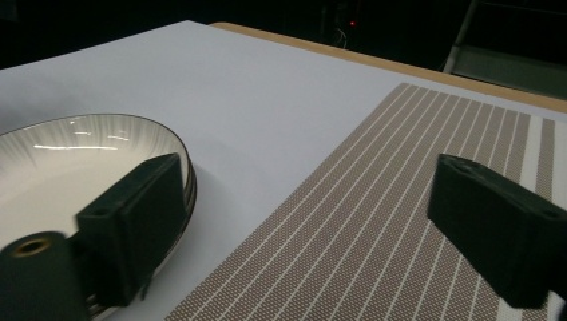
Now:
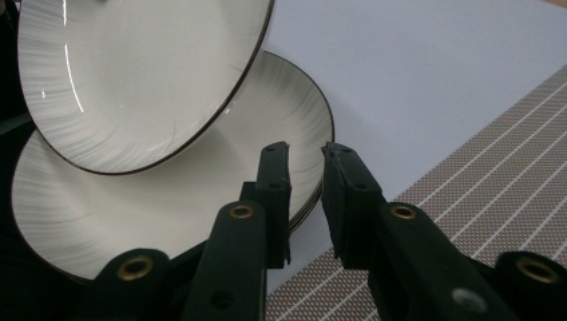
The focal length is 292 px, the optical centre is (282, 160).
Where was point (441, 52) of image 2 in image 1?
[293, 108]
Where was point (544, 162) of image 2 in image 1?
[368, 173]
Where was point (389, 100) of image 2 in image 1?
[253, 150]
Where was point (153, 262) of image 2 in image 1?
on the gripper
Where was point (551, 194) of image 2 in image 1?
[373, 195]
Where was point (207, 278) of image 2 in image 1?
on the gripper
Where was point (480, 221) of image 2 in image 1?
[326, 226]
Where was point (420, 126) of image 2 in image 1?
[278, 165]
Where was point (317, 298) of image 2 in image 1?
out of view
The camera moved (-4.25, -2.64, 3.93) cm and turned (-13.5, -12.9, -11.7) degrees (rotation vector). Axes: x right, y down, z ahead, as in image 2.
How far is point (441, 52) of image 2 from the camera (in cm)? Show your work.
In image 1: (293, 108)
Lens distortion: small
With the camera's turn undone = (293, 108) rotated by (13.5, 12.9, 11.7) degrees = (383, 40)
Shift in x = 383 - 441 = -58 px
Pixels from centre = 383 - 282 = 101 px
Depth = (focal length · move right - pixels from centre · move ahead) / shift = (292 · (-4.25) - 101 · 3.93) / (-58) = (-1241 - 396.93) / (-58) = -1637.93 / (-58) = 28.2 cm
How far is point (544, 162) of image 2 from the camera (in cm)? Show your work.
In image 1: (368, 173)
Lens distortion: small
With the camera's turn undone = (368, 173) rotated by (13.5, 12.9, 11.7) degrees = (449, 128)
Shift in x = 449 - 544 = -95 px
Pixels from centre = 449 - 282 = 167 px
Depth = (focal length · move right - pixels from centre · move ahead) / shift = (292 · (-4.25) - 167 · 3.93) / (-95) = (-1241 - 656.31) / (-95) = -1897.31 / (-95) = 20.0 cm
